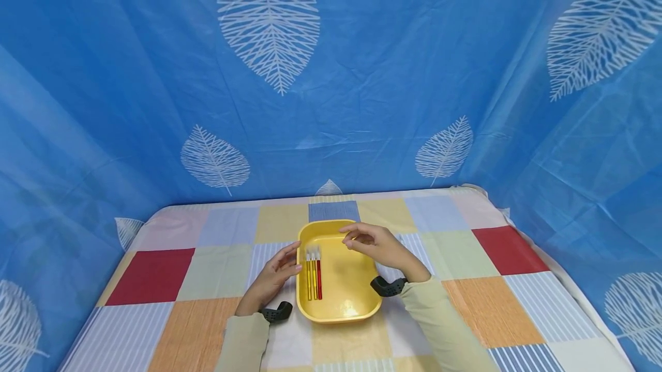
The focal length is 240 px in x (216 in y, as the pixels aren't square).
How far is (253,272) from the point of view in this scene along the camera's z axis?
0.562 meters

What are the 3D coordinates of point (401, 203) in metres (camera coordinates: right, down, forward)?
(0.219, 0.056, 0.727)

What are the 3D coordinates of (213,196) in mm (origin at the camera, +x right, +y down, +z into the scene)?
(-343, 32, 720)

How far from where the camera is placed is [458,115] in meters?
0.591

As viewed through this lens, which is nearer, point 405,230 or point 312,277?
point 312,277

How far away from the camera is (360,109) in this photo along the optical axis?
22.19 inches

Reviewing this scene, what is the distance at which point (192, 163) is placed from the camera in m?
0.620

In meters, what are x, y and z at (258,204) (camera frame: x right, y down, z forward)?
(-0.208, 0.060, 0.723)

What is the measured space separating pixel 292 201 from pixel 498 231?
0.568 metres

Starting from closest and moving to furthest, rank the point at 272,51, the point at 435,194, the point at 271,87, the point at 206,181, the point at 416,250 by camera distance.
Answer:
the point at 272,51 → the point at 271,87 → the point at 416,250 → the point at 206,181 → the point at 435,194

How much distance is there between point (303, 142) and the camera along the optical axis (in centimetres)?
61.2

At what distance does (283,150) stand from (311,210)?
21.2cm

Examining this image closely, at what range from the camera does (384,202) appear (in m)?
0.733

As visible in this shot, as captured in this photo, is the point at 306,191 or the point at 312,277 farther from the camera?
the point at 306,191

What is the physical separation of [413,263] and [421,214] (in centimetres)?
30.7

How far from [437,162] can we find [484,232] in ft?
0.793

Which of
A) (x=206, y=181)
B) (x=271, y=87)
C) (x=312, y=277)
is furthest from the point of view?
(x=206, y=181)

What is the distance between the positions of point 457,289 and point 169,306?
2.021ft

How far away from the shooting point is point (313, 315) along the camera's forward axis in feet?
1.612

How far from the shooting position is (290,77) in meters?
0.485

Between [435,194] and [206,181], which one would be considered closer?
[206,181]

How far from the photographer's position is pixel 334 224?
60.1 cm

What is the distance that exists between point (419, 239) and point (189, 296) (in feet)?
1.827
